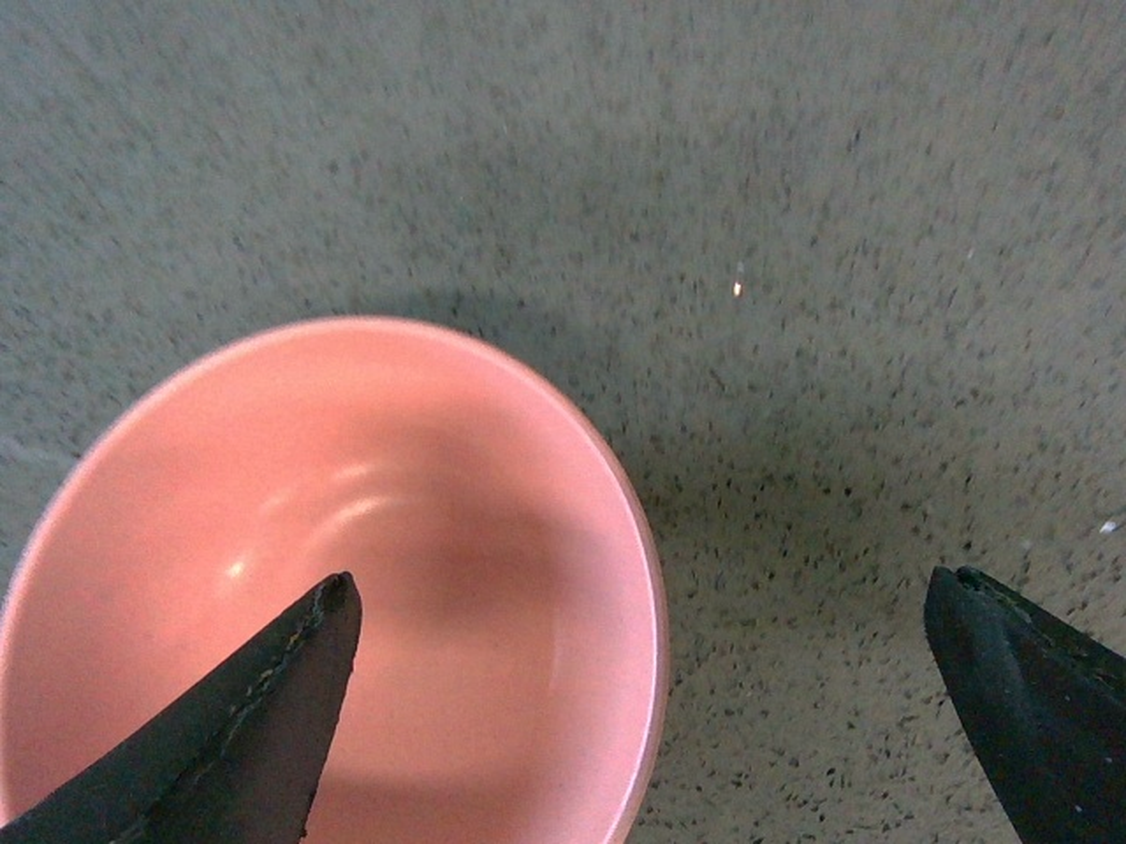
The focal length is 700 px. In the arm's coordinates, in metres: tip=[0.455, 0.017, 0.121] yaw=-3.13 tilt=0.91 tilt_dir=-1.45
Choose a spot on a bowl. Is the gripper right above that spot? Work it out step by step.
Bowl: pixel (393, 452)
Spot straight below the gripper: (627, 616)
Gap right in the image ≈ -0.065 m
Gap up in the image ≈ 0.049 m
Image right, in the arm's axes = (cos(yaw), sin(yaw)) = (cos(-3.13), sin(-3.13)) = (-1.000, -0.012)
Image up, in the arm's axes = (-sin(yaw), cos(yaw)) = (0.012, -1.000)
Move = gap right · image right + gap up · image up = -0.065 · (-1.000, -0.012) + 0.049 · (0.012, -1.000) = (0.066, -0.048) m
New position = tip + move = (0.455, 0.017) + (0.066, -0.048) = (0.521, -0.031) m
Length of the move = √(0.066² + (-0.048)²) = 0.082 m
Lined up (within 0.02 m)? 0.082 ≥ 0.02, so no
